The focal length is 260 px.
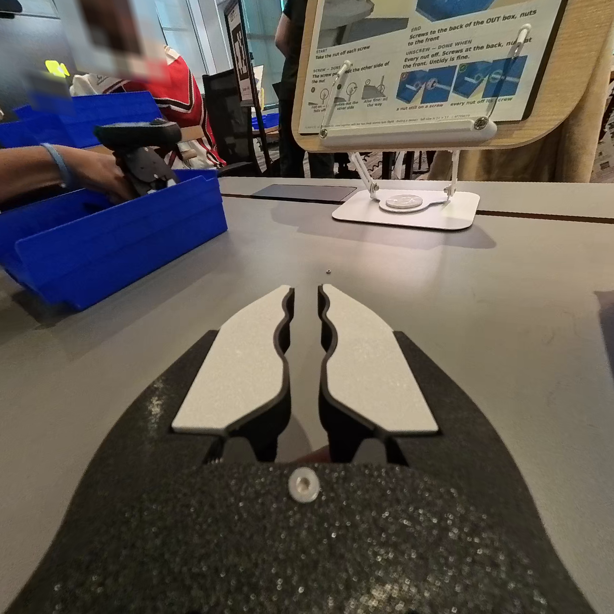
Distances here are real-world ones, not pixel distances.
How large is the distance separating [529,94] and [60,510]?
0.523 m

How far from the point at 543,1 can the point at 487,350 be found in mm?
343

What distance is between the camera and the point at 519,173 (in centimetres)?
130.4

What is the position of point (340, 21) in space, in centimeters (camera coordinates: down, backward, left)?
(-38.6, -34.8, -4.5)

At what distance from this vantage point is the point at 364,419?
0.214 feet

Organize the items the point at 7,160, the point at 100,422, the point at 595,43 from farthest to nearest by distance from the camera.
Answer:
1. the point at 7,160
2. the point at 595,43
3. the point at 100,422

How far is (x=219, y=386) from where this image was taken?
0.240ft

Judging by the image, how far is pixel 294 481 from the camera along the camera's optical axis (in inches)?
1.99

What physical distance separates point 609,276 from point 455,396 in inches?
12.89

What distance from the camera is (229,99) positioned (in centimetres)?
138.2

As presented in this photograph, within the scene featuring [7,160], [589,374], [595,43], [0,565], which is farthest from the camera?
[7,160]

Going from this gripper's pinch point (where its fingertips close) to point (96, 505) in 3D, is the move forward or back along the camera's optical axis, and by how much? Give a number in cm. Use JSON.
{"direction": "back", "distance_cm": 9.4}

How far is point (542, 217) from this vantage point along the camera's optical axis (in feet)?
1.213

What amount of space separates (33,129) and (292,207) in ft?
2.559

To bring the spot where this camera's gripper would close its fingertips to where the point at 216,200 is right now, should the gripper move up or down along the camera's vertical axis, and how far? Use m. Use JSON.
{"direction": "up", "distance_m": 0.175}

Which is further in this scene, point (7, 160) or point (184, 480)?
point (7, 160)

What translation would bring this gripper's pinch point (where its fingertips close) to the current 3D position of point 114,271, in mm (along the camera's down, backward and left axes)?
(-39, -205, 260)

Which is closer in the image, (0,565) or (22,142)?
(0,565)

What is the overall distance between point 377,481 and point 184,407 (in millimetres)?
50

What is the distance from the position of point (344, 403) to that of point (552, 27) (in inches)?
16.28

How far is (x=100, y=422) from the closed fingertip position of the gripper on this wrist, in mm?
202

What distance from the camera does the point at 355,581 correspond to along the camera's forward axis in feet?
0.127

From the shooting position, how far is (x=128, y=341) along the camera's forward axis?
27.7 cm

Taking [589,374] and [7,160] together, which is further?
[7,160]

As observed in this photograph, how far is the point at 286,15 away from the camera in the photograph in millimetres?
1360

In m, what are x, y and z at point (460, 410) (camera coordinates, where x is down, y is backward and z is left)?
(0.027, -0.068, -0.040)

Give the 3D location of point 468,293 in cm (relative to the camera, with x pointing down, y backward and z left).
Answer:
(-1.4, -26.6, -16.7)
